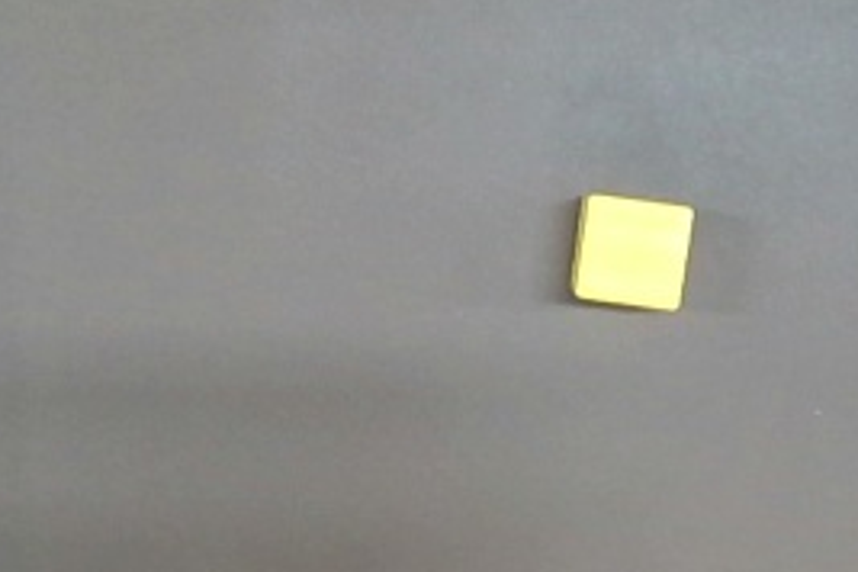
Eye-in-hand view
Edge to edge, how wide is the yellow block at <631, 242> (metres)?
0.053 m
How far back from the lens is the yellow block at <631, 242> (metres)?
0.588 m
